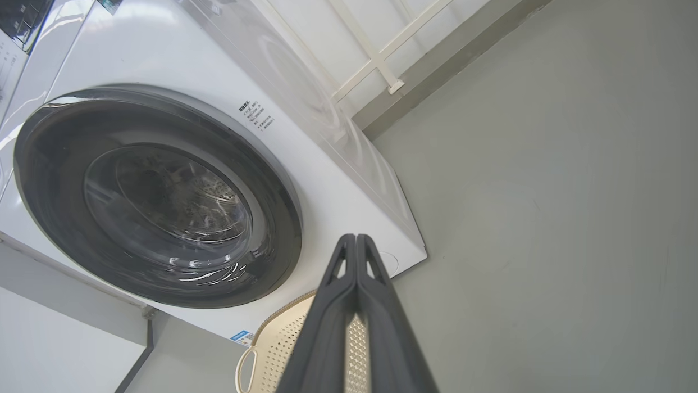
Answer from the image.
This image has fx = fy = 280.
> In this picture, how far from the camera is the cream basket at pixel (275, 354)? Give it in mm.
661 mm
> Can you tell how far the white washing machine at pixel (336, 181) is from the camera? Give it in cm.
47.7 cm
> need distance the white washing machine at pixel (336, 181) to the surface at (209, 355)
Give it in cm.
94.2 cm
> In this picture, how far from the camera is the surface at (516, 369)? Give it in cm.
39.1 cm
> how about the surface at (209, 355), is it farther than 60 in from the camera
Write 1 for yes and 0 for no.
0
